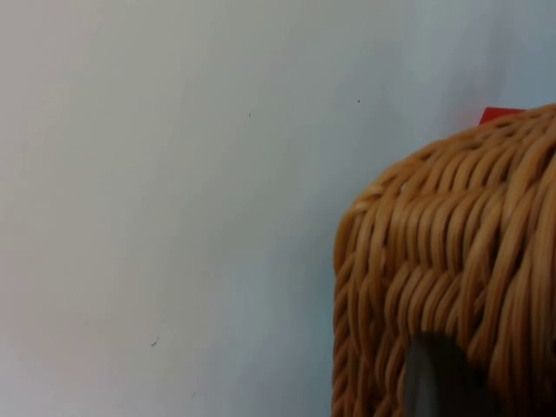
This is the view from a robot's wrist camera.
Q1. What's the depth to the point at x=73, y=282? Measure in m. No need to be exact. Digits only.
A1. 0.23

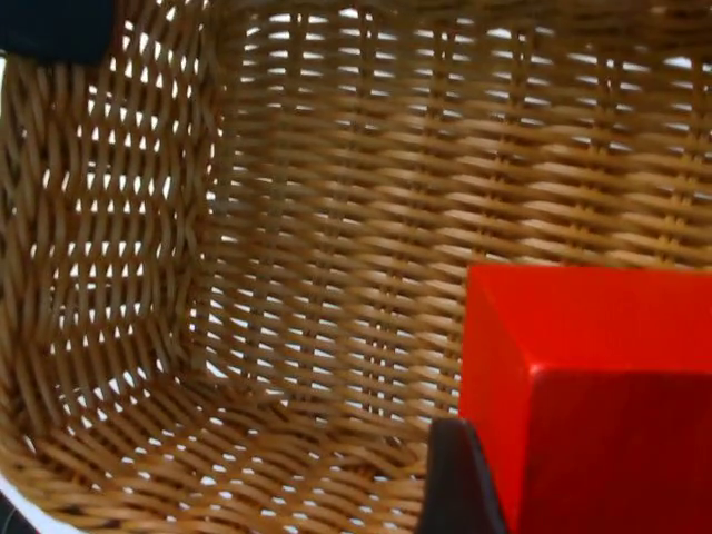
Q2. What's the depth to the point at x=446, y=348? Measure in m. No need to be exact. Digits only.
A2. 0.24

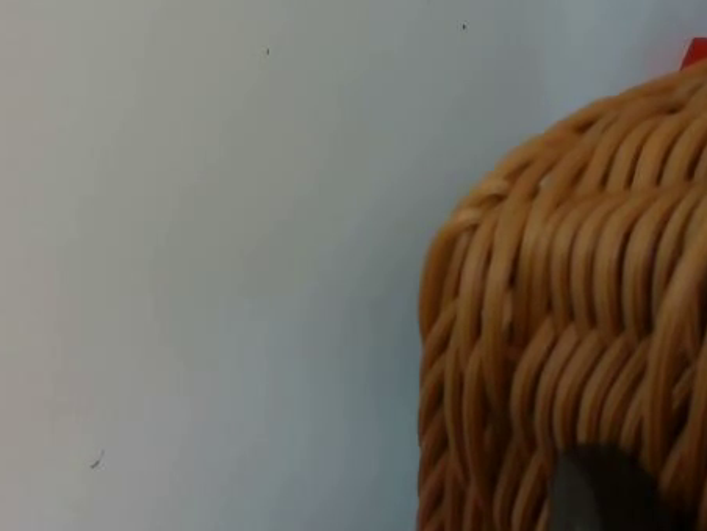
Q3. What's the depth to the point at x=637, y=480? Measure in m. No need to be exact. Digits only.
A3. 0.11

